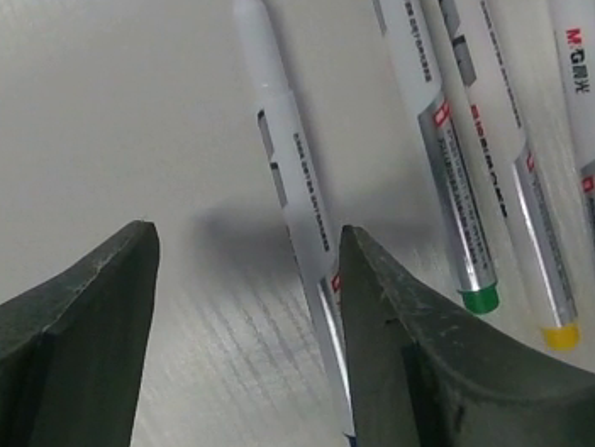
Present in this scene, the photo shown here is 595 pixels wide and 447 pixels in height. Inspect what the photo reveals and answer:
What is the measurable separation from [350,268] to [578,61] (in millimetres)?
73

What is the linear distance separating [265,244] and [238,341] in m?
0.029

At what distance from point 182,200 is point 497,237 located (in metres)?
0.079

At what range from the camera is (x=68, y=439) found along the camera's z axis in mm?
89

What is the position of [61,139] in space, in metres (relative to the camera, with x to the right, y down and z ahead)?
(-0.058, -0.021, 0.161)

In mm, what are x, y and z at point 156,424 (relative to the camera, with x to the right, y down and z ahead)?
(-39, 56, 189)

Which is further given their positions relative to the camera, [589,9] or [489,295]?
[489,295]

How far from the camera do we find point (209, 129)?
16.0 centimetres

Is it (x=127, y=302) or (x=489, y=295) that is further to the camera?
(x=489, y=295)

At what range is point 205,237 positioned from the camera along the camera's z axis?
0.557ft

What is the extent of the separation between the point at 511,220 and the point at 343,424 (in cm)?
7.2

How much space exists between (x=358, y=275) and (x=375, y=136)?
5.2 centimetres

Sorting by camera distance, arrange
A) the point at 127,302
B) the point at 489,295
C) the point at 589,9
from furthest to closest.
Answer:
the point at 489,295
the point at 589,9
the point at 127,302

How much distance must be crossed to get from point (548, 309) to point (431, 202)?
0.131ft

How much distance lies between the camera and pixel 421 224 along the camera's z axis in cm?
16.8

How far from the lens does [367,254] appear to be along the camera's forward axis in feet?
0.399

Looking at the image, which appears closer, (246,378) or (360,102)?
(360,102)

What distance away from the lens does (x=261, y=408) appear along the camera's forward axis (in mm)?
187

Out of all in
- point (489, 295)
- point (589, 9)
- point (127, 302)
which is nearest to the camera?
point (127, 302)

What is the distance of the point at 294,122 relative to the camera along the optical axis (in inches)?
6.20

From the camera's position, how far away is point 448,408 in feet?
0.204

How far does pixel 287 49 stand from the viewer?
0.154m

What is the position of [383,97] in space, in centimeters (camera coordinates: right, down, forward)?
(2.1, -3.0, 15.7)
